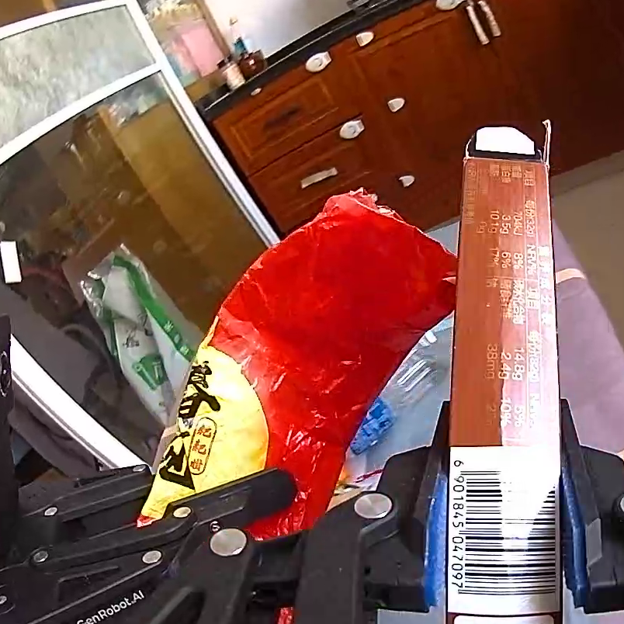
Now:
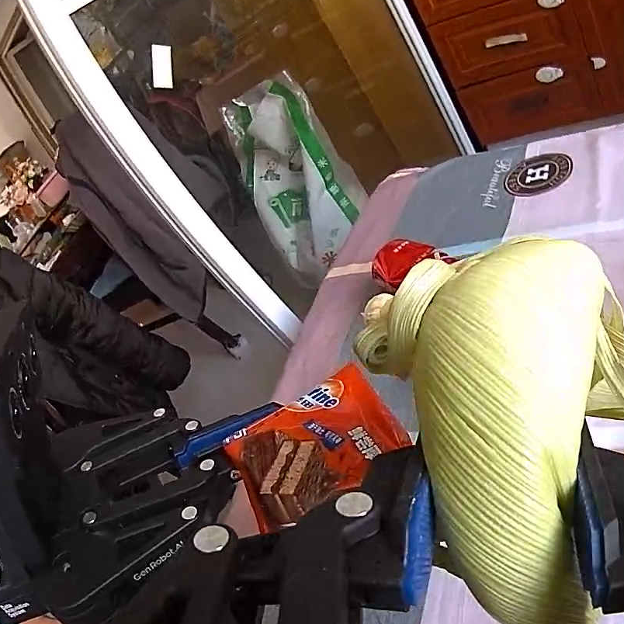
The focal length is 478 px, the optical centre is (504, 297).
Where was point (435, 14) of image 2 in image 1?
[253, 163]
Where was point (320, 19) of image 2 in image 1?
[146, 191]
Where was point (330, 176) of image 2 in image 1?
[178, 338]
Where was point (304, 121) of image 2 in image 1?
[146, 290]
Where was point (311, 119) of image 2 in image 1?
[152, 287]
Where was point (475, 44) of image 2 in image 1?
[292, 186]
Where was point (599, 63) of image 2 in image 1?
[408, 180]
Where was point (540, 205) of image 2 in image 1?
hidden
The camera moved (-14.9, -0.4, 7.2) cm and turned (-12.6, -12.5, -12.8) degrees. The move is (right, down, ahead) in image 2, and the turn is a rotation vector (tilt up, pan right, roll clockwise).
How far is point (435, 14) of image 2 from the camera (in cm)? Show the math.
Same point in image 1: (253, 163)
Lens distortion: too large to triangulate
Depth ≈ 116.9 cm
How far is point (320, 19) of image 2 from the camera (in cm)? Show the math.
Same point in image 1: (146, 191)
Lens distortion: too large to triangulate
Depth ≈ 85.1 cm
